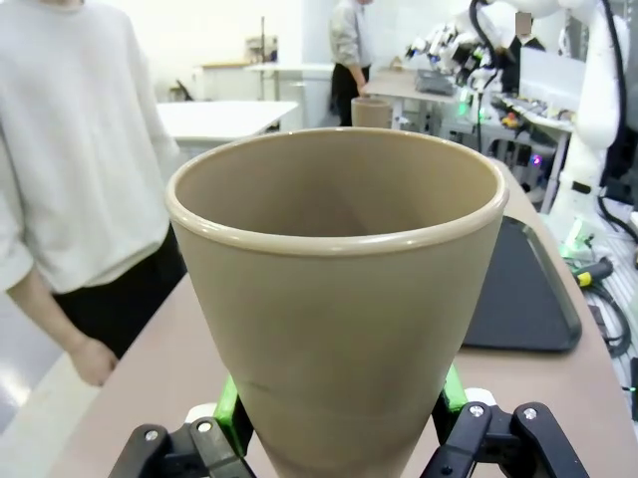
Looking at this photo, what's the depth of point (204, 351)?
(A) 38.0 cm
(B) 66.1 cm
(A) 38.0 cm
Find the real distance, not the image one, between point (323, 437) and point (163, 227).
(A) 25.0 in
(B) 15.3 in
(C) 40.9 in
(A) 25.0 in
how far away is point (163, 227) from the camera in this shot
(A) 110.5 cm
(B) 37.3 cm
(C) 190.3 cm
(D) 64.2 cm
(D) 64.2 cm
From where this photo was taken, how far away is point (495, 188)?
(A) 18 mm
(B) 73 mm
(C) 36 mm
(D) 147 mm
(B) 73 mm
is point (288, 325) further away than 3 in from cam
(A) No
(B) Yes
(A) No
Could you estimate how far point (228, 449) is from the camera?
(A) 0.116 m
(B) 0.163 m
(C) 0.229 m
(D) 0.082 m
(D) 0.082 m
